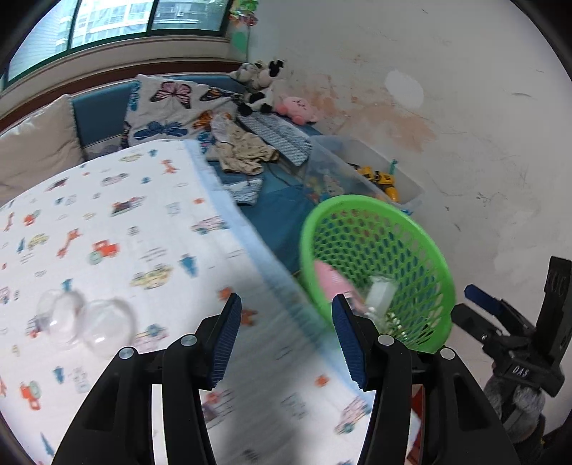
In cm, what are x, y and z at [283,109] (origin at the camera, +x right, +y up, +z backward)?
(-0.8, 68.7, -98.2)

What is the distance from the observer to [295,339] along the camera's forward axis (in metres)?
0.214

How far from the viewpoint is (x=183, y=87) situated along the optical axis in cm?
77.4

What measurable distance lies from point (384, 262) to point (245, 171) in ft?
2.297

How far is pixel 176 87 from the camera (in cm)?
74.9

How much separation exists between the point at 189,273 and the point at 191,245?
41mm

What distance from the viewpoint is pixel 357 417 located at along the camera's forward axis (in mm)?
167

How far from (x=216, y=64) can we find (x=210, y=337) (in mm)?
1630

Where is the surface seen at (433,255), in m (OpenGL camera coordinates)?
(0.261, -0.021, -0.325)

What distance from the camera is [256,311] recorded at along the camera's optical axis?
0.734ft

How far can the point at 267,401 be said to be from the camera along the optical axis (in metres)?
0.164

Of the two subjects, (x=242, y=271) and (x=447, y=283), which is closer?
(x=242, y=271)

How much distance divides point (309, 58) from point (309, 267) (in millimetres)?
1205

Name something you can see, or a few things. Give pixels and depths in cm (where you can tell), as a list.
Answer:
- basket [425,243]: 33.8 cm
- clear plastic dome lid [83,323]
- patterned tablecloth [142,222]: 25.2 cm

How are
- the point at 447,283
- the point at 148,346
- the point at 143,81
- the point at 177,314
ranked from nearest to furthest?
the point at 148,346
the point at 177,314
the point at 447,283
the point at 143,81

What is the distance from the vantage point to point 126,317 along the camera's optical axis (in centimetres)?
17.2

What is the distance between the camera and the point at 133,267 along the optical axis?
0.684 feet

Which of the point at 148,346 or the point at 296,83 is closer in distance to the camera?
the point at 148,346
